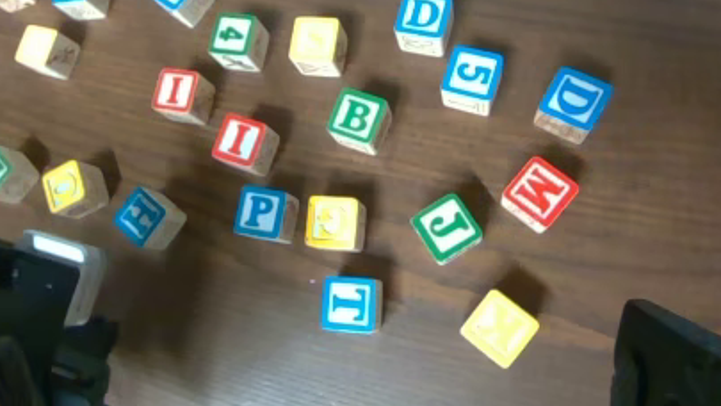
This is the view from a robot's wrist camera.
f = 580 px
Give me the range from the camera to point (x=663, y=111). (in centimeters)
Approximately 35.2 cm.

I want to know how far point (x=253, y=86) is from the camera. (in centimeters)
Around 40.3 cm.

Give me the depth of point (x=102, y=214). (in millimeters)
It's 410 mm away.

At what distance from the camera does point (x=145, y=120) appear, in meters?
0.416 m, roughly.

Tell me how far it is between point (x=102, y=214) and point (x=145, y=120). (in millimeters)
76 mm

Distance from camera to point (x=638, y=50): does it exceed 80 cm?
no

